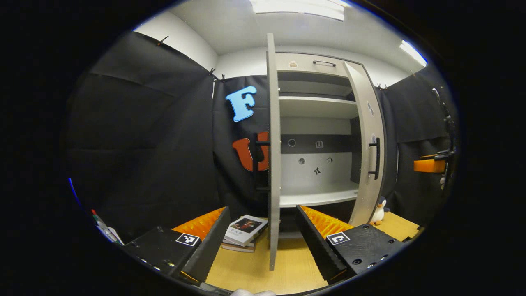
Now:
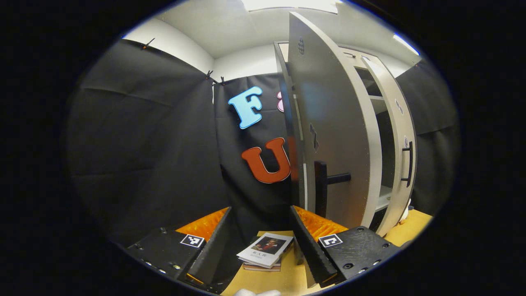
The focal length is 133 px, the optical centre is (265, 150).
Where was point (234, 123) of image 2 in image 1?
[228, 116]
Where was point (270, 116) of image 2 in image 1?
[260, 113]
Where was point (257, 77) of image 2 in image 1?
[253, 77]
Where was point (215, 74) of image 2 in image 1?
[217, 72]
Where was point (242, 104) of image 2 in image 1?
[237, 100]
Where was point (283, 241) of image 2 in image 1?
[260, 223]
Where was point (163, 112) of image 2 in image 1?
[170, 102]
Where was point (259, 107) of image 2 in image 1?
[252, 104]
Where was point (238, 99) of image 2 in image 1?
[235, 95]
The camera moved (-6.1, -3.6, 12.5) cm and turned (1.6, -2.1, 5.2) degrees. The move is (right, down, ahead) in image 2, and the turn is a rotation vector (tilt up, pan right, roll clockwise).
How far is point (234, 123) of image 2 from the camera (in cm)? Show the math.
In image 1: (228, 116)
Lens distortion: too large to triangulate
Depth by eye ≈ 87.9 cm
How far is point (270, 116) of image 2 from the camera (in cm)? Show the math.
In image 1: (260, 113)
Lens distortion: too large to triangulate
Depth by eye ≈ 87.2 cm
